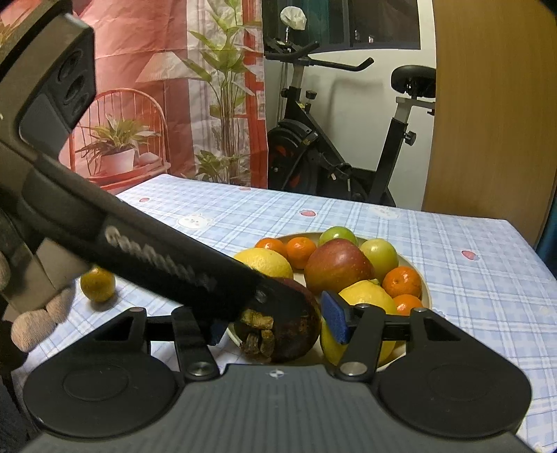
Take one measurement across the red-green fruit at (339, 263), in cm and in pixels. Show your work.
Real size ≈ 5.4 cm
Endpoints: (305, 278), (364, 254)
Size in pixels = √((364 − 305)² + (278 − 254)²) = 64 px
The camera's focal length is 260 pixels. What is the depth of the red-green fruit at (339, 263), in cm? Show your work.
Distance = focal length × real size / size in pixels = 260 × 5.4 / 64 = 21.9 cm
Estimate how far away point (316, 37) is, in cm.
138.3
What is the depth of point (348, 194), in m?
1.080
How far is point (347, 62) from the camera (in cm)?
116.5
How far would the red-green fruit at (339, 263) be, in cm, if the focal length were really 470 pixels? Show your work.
Distance = focal length × real size / size in pixels = 470 × 5.4 / 64 = 39.7 cm
